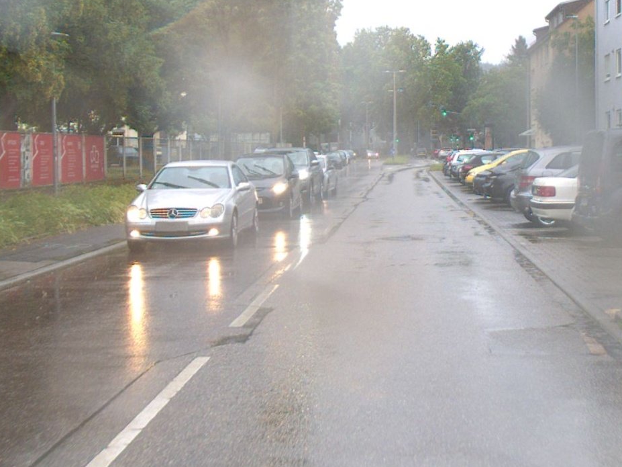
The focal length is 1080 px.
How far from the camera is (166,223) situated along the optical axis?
17057mm

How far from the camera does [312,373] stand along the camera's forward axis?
7.59 m

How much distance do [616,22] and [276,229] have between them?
105 feet

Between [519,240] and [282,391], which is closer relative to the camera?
[282,391]

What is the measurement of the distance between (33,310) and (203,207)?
3092mm

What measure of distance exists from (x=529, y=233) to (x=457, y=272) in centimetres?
524

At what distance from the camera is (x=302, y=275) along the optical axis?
1310 centimetres

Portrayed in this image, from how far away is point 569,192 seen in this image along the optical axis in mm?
19044

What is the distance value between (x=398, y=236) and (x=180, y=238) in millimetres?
3707

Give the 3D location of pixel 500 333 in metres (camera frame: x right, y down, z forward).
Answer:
(1.55, 0.78, 8.82)

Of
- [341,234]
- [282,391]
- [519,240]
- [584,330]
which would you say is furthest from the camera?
[341,234]

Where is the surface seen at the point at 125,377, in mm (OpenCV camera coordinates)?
(-1238, 910, 7407)

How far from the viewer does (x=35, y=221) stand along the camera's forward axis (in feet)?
65.0

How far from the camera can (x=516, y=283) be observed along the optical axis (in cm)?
1189

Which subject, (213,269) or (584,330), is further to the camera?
(213,269)

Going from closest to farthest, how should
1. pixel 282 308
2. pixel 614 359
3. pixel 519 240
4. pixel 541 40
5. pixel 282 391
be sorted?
pixel 282 391 → pixel 614 359 → pixel 282 308 → pixel 519 240 → pixel 541 40

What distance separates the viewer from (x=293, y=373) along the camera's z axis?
23.9 ft

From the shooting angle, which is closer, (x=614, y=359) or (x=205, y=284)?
(x=614, y=359)

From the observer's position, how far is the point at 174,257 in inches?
675

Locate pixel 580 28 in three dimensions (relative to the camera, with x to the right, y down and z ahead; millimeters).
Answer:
(15791, -11406, 62075)

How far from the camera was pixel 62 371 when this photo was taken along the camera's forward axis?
7.64 metres

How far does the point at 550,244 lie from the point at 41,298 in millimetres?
7987

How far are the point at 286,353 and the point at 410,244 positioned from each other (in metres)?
8.91
